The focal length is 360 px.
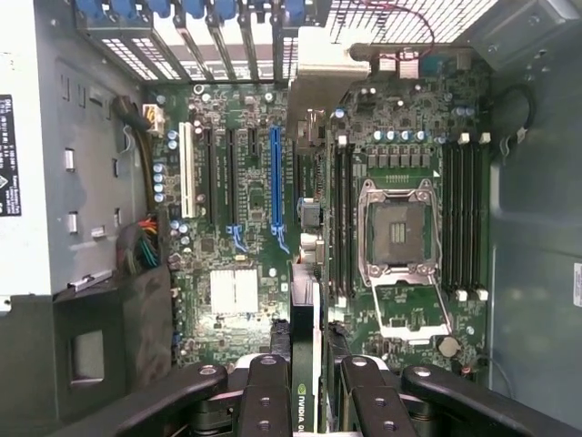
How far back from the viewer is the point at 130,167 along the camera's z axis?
30.5 cm

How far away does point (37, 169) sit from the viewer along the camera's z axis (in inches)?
7.53

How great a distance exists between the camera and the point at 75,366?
0.211m

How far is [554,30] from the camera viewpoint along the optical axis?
22.3cm

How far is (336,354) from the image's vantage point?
120mm

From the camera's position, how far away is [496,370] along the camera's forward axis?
343 mm

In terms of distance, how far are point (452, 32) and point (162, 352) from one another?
35.1cm

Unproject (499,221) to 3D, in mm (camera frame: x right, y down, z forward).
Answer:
(198, -1, 336)

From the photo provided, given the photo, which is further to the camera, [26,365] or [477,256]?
[477,256]

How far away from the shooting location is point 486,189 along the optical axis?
0.346 m

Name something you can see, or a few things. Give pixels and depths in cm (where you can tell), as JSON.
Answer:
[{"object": "thin dark rectangular gpu", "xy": [302, 401]}, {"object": "green motherboard", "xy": [237, 292], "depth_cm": 34.0}]

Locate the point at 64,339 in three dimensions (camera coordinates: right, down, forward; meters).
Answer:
(-0.128, 0.066, 0.200)

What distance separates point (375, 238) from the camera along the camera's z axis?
34.4cm

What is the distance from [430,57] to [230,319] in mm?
308

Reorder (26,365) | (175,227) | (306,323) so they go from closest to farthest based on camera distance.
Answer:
1. (306,323)
2. (26,365)
3. (175,227)

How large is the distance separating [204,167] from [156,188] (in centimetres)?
4.7

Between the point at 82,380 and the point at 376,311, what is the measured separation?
22.7 centimetres
